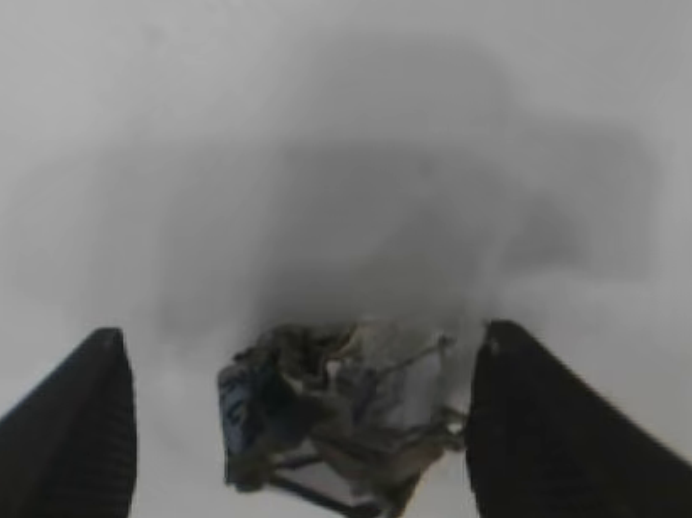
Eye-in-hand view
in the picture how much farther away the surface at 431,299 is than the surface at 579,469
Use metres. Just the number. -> 0.049
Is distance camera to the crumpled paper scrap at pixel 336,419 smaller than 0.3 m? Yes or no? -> yes
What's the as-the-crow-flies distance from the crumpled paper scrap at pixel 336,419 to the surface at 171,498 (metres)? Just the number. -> 0.047
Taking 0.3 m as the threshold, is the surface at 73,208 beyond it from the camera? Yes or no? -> no
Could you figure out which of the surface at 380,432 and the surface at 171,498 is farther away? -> surface at 171,498
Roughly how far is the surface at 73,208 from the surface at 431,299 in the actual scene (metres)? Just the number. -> 0.058
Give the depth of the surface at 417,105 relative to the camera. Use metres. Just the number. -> 0.122
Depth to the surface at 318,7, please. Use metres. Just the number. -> 0.116
